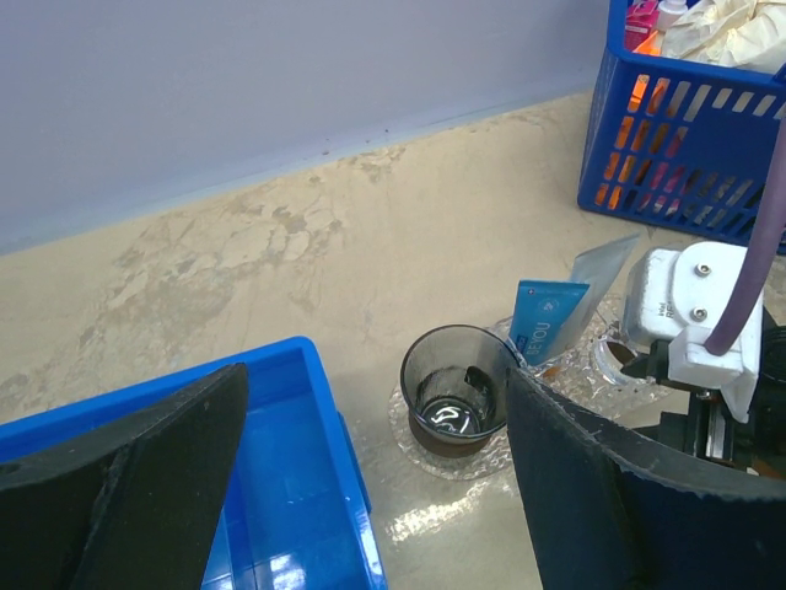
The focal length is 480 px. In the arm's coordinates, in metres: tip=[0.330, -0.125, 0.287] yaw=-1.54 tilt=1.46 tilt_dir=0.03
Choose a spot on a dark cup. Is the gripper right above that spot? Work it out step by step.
Dark cup: pixel (457, 365)
Where the gripper would land: (397, 533)
Offset right in the picture ≈ 0.048 m
Offset up in the picture ≈ 0.107 m
Picture right, in the arm's axes = (cos(yaw), sin(yaw)) = (cos(-1.54), sin(-1.54)) = (0.031, -1.000)
Picture up, in the arm's axes = (-sin(yaw), cos(yaw)) = (1.000, 0.031)
Move = offset right · picture right + offset up · picture up = 0.048 · (0.031, -1.000) + 0.107 · (1.000, 0.031) = (0.108, -0.045) m
Goal = tip + move = (0.330, -0.125) + (0.108, -0.045) = (0.438, -0.170) m
Distance to move = √(0.108² + (-0.045)²) = 0.117 m
Lined up (within 0.02 m)? 0.117 ≥ 0.02, so no
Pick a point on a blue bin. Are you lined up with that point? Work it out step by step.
Blue bin: pixel (292, 531)
Where the gripper would land: (397, 533)
Offset right in the picture ≈ -0.081 m
Offset up in the picture ≈ 0.001 m
Picture right, in the arm's axes = (cos(yaw), sin(yaw)) = (cos(-1.54), sin(-1.54)) = (0.031, -1.000)
Picture up, in the arm's axes = (-sin(yaw), cos(yaw)) = (1.000, 0.031)
Move = offset right · picture right + offset up · picture up = -0.081 · (0.031, -1.000) + 0.001 · (1.000, 0.031) = (-0.002, 0.081) m
Goal = tip + move = (0.330, -0.125) + (-0.002, 0.081) = (0.328, -0.044) m
Distance to move = √((-0.002)² + 0.081²) = 0.081 m
Lined up (within 0.02 m)? 0.081 ≥ 0.02, so no
